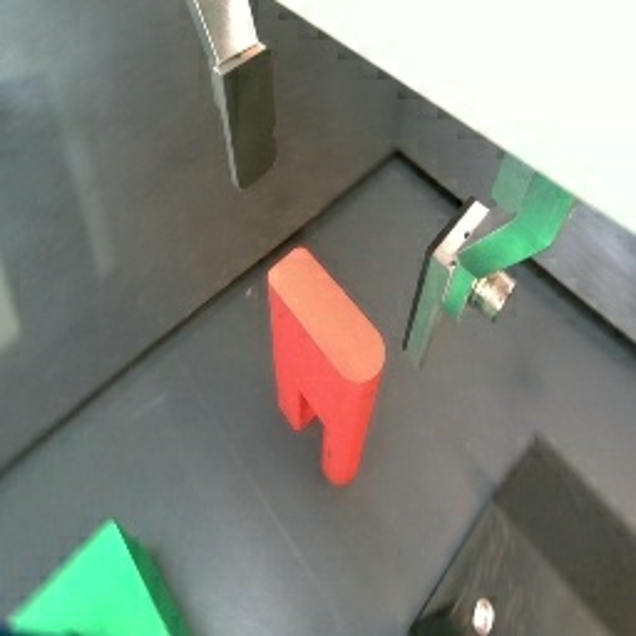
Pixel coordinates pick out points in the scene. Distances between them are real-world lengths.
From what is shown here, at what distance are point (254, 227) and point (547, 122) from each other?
26.1cm

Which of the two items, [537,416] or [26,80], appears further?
[537,416]

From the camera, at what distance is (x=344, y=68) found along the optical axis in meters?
0.337

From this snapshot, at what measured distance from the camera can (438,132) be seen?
0.352 m

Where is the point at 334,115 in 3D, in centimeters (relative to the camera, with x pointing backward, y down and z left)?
(-33.6, -13.2, -2.1)

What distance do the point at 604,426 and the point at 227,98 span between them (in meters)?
0.283

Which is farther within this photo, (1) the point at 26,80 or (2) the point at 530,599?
(1) the point at 26,80

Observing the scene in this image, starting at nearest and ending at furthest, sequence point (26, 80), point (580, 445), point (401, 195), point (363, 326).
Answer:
point (363, 326) → point (26, 80) → point (580, 445) → point (401, 195)

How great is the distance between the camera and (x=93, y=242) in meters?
0.251

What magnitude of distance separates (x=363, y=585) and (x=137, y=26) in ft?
0.980

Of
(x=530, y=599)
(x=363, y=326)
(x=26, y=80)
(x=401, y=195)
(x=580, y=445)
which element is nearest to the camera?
(x=363, y=326)

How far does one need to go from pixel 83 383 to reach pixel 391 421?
0.673ft

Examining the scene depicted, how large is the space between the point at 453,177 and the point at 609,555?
0.238 meters

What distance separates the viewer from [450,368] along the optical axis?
0.278 m

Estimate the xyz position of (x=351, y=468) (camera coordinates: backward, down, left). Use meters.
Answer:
(-0.226, 0.066, -0.024)

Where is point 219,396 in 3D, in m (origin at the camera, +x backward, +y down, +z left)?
(-0.267, 0.040, 0.062)

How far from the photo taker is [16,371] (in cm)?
23.5

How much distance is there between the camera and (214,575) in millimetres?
218

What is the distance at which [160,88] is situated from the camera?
0.870 ft

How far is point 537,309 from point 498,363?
56 mm

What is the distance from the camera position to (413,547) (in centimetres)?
22.5

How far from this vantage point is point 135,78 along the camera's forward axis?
257 millimetres
